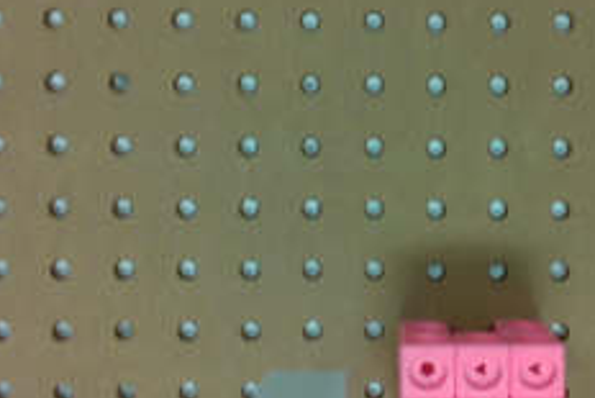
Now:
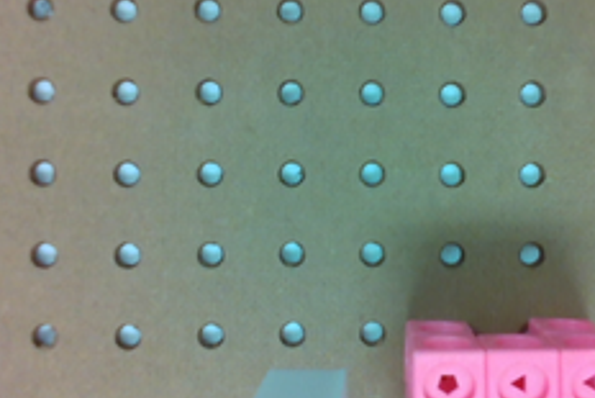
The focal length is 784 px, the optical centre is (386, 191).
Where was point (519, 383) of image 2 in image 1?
[480, 369]
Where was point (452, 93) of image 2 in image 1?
[436, 147]
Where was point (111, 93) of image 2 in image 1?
[174, 147]
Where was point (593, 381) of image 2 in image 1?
[536, 367]
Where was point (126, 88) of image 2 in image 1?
[185, 143]
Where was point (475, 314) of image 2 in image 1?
[453, 316]
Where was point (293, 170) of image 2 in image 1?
[312, 206]
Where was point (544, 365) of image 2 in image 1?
[499, 356]
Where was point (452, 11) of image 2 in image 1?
[436, 82]
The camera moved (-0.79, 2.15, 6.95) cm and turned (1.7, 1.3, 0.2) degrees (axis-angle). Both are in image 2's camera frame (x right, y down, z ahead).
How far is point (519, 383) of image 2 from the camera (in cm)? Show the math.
Match in image 1: (480, 369)
Lens distortion: small
Corrected for the turn = (480, 369) rotated by (-1.7, -1.3, -0.2) degrees = (463, 393)
Shift in x = 463 - 519 = -56 px
Pixels from centre = 463 - 386 = 77 px
Depth = (focal length · move right - pixels from centre · move ahead) / shift = (784 · (-0.79) - 77 · 6.95) / (-56) = (-619.36 - 535.15) / (-56) = -1154.51 / (-56) = 20.6 cm
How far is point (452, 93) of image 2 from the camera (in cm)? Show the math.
Match in image 1: (436, 147)
Lens distortion: small
Corrected for the turn = (436, 147) rotated by (-1.7, -1.3, -0.2) degrees = (418, 170)
Shift in y = 170 - 93 = 77 px
Pixels from centre = 170 - 191 = -21 px
Depth = (focal length · move down - pixels from centre · move ahead) / shift = (784 · 2.15 - (-21) · 6.95) / 77 = (1685.6 - (-145.95)) / 77 = 1831.55 / 77 = 23.8 cm
